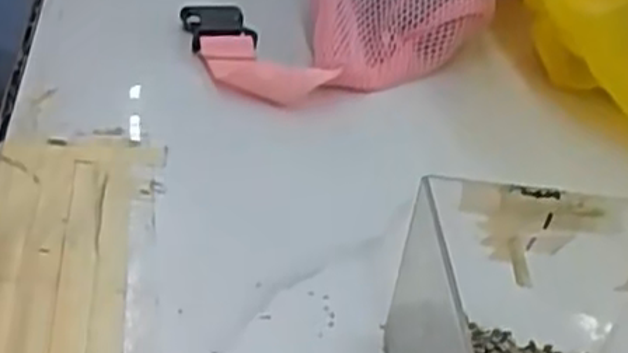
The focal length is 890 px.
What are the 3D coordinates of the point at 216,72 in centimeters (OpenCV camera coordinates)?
(-5.4, -5.7, 48.6)

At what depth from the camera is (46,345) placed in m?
0.29

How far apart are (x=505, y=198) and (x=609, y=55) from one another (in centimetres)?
22.1

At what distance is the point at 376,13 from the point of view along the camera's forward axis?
521 millimetres

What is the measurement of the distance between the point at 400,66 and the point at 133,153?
0.575 feet

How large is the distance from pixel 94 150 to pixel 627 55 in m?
0.28

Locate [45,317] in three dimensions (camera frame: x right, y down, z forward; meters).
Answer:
(-0.094, 0.049, 0.301)

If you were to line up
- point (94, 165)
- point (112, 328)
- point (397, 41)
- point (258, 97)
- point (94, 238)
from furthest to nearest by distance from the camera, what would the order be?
point (397, 41), point (258, 97), point (94, 165), point (94, 238), point (112, 328)

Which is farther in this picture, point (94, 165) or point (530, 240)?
point (94, 165)

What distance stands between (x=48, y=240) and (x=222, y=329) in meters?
0.08

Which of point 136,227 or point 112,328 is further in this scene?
point 136,227

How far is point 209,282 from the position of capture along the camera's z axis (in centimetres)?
34.3

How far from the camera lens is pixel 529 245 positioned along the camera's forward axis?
1.029ft

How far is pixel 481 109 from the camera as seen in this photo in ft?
1.86

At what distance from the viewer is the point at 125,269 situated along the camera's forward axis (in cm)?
33.7

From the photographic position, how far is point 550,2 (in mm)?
501

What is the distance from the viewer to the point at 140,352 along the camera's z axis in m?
0.30

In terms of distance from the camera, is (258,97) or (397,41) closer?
(258,97)

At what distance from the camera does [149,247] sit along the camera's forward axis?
0.36 m

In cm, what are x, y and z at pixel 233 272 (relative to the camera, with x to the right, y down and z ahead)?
(-3.2, 3.9, 35.3)

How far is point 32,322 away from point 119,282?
41 millimetres

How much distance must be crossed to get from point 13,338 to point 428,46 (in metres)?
0.31

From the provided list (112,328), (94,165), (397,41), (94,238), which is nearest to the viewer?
(112,328)
